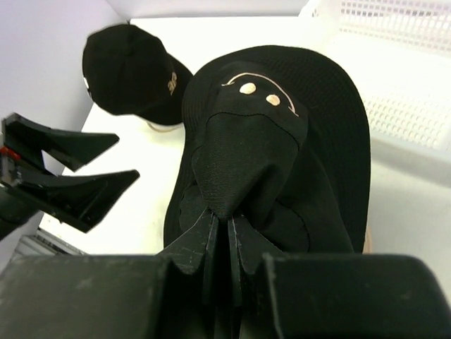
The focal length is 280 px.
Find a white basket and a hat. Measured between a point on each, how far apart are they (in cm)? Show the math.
White basket: at (390, 44), depth ≈ 54.5 cm
Hat: at (132, 75), depth ≈ 50.4 cm
Difference in the image plane ≈ 50.5 cm
Depth difference = 54.5 - 50.4 = 4.1 cm
Distance = √(difference in the image plane² + depth difference²) = √(50.5² + 4.1²) = 50.7 cm
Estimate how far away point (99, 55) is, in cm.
50.0
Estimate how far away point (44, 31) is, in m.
0.72
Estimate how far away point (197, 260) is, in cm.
7.1
